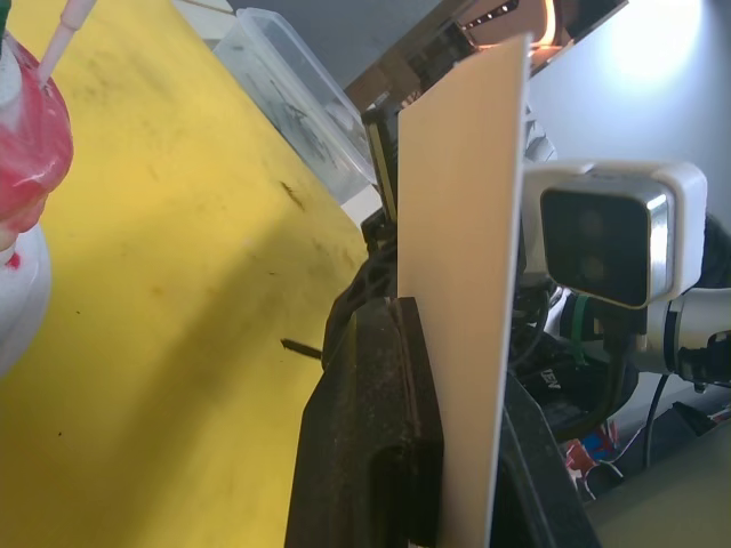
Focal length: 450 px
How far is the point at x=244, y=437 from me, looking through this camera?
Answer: 19 cm
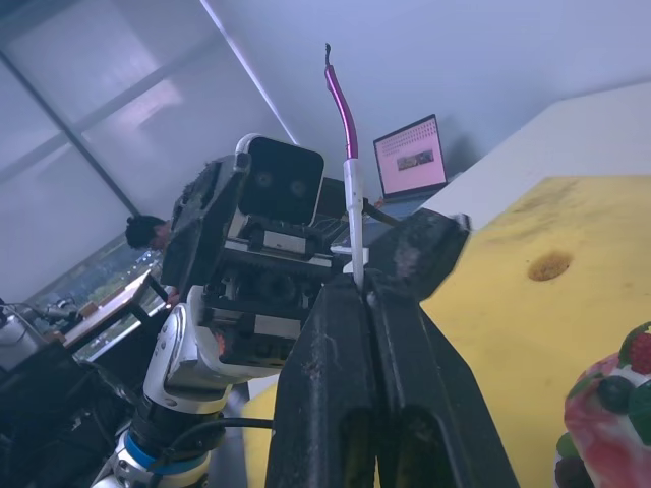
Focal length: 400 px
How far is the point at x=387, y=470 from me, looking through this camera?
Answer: 6 cm
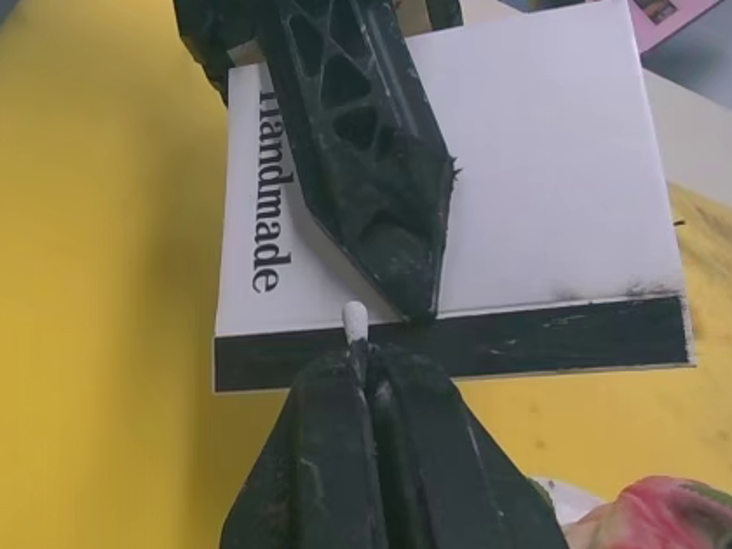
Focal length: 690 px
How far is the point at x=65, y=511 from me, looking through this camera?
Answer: 16 cm
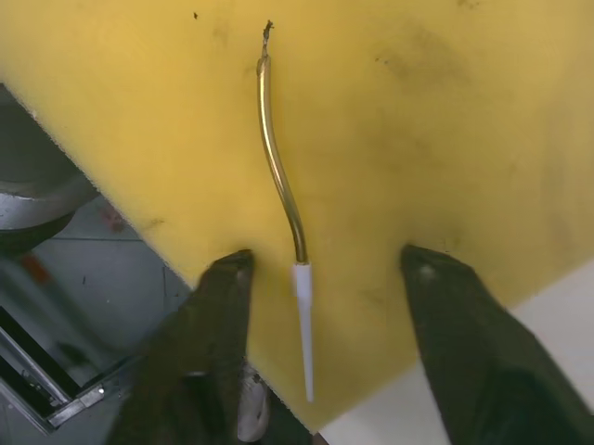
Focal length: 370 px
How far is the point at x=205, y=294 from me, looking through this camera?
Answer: 7 cm
